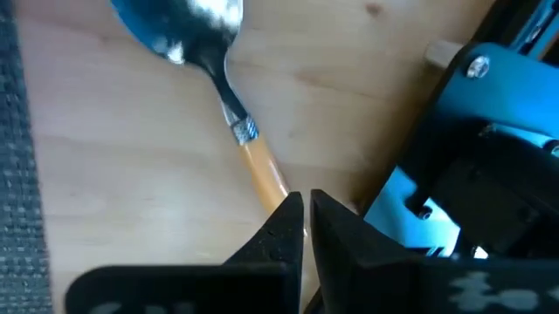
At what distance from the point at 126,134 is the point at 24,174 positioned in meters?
0.050

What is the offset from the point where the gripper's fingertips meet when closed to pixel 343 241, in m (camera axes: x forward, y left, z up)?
(-0.042, -0.005, -0.002)

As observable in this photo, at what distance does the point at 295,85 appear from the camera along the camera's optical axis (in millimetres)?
128

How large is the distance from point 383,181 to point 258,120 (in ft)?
0.251

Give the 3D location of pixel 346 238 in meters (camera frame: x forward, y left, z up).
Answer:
(0.067, -0.016, -0.020)

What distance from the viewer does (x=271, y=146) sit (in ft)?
0.473

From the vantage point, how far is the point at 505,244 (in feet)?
0.379

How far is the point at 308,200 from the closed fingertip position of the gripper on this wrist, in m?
0.063

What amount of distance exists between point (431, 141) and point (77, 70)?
15.5 cm

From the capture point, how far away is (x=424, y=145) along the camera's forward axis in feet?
0.448

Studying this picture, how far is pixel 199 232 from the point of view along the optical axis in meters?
0.169

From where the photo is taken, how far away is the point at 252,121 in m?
0.134

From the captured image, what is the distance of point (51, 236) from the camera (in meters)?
0.148

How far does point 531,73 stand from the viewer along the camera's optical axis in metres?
0.120

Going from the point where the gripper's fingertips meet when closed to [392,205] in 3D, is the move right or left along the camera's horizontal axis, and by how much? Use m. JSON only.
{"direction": "right", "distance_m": 0.054}

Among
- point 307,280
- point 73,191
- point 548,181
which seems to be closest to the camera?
point 548,181

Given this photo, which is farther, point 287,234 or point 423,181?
point 423,181

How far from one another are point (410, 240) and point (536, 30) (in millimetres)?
124

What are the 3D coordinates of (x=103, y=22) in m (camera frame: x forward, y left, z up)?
(0.100, 0.062, 0.048)

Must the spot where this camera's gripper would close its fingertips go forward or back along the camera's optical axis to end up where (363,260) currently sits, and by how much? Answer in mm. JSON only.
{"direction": "back", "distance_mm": 52}

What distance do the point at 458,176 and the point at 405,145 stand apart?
3.0 centimetres

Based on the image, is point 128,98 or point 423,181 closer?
point 128,98

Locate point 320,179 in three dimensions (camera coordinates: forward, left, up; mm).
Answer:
(163, -24, -13)

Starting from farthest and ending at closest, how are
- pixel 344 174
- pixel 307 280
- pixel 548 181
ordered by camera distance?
pixel 307 280
pixel 344 174
pixel 548 181

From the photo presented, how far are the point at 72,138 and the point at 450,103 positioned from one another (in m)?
0.166

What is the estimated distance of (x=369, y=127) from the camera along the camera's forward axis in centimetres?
14.9

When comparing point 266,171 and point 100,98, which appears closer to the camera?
point 100,98
